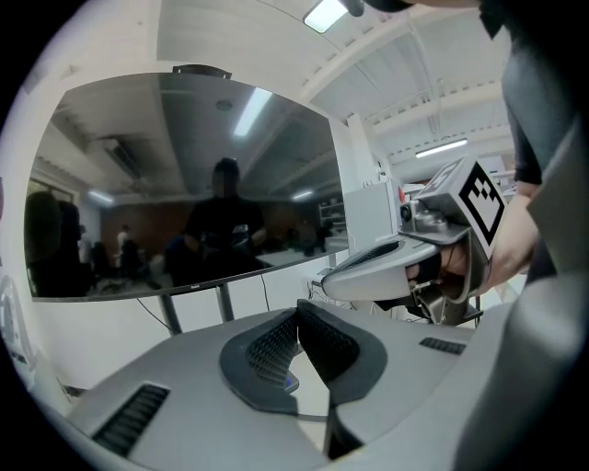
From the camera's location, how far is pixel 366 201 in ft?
4.544

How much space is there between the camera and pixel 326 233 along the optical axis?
21.07 inches

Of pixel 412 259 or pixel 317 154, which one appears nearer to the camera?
pixel 412 259

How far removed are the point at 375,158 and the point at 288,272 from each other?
2415 mm

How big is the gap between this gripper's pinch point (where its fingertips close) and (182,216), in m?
0.334

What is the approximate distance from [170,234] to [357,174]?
245.7 centimetres

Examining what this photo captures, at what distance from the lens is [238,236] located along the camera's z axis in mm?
352

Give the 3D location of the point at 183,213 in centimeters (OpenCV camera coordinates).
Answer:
(-26.4, -4.9, 27.6)

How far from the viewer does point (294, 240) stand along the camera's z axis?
45.0 centimetres

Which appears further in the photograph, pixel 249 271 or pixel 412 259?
pixel 249 271

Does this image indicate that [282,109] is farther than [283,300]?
No

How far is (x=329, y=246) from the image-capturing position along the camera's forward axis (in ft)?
1.783

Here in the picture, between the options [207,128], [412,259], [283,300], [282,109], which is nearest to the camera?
[412,259]

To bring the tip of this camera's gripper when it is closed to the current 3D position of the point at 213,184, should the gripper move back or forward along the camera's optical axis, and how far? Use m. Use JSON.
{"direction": "forward", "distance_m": 0.206}

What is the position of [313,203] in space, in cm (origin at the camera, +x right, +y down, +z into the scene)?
(6.8, -11.4, 50.2)

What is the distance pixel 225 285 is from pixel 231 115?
1.856 ft

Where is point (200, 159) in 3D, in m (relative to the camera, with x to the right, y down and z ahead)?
(-0.245, -0.194, 0.292)

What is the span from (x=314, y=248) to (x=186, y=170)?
0.458m

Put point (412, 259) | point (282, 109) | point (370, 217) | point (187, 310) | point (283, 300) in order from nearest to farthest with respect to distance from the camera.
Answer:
point (412, 259)
point (282, 109)
point (187, 310)
point (283, 300)
point (370, 217)

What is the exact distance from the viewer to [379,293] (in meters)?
0.088

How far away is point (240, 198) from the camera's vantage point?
35.7 centimetres

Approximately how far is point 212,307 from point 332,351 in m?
0.941

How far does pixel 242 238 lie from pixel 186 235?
5.54 inches

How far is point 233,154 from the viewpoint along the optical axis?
0.341 m

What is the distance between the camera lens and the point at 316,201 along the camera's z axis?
51.0 centimetres

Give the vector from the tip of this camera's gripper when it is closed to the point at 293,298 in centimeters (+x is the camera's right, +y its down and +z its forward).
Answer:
(-2.3, 48.2, 98.2)

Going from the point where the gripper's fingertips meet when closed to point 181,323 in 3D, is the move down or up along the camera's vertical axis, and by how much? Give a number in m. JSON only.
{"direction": "down", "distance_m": 0.483}
